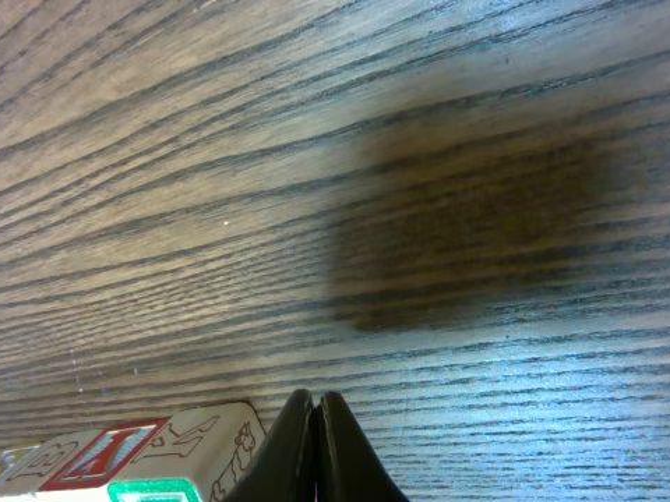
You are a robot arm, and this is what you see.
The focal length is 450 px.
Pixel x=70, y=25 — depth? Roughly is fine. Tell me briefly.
From the viewpoint of this photo, pixel x=70, y=25 is 11 cm away.
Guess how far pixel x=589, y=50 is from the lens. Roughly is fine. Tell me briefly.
Along the camera's viewing axis, pixel x=589, y=50 is 8 cm out.
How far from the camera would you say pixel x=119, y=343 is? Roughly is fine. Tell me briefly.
Pixel x=119, y=343 sits 14 cm from the camera.
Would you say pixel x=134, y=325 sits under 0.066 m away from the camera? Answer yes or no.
No
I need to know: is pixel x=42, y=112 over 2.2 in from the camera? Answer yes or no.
Yes
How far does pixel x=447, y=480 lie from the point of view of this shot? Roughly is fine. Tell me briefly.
The range from the camera to pixel x=447, y=480 is 12 cm.
